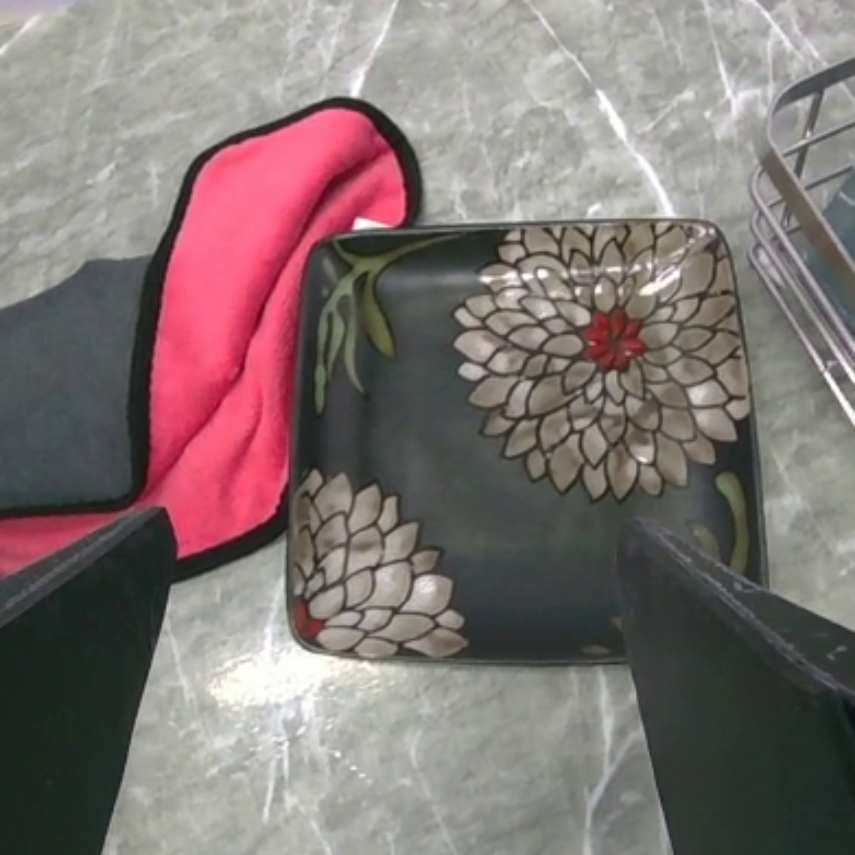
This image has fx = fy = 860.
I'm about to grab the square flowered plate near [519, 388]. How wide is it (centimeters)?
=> 19.3 cm
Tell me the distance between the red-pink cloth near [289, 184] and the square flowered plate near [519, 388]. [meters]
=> 0.144 m
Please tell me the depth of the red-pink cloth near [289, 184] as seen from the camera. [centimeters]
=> 40.2 cm
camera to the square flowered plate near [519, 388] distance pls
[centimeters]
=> 38.6 cm
